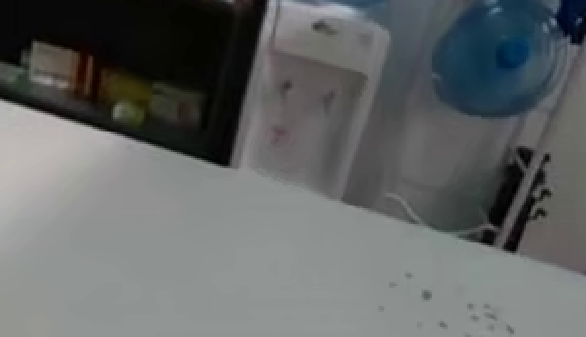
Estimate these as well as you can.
[request] What's the depth to pixel column 329, row 310? (in m)
[reply] 0.46 meters
[request] I want to know how far pixel column 39, row 108 is from pixel column 551, row 176. (in m)
[reply] 1.51 meters
[request] How far from the camera would you say pixel column 226, row 73 is? (in m)
[reply] 1.62 meters
[request] Find the depth of pixel column 551, row 176. (in m)
[reply] 1.97 meters
[request] I'd like the distance from the camera to pixel column 415, row 59. (in m)
[reply] 1.88 meters
[request] What's the distance to pixel column 573, row 16 from the camera position? (in m)
[reply] 1.53 meters
[request] For this image, determine the depth of pixel column 230, row 43. (in m)
[reply] 1.61 meters
[request] How much distance separates the camera from pixel column 39, row 108? (in m)
[reply] 1.75 meters
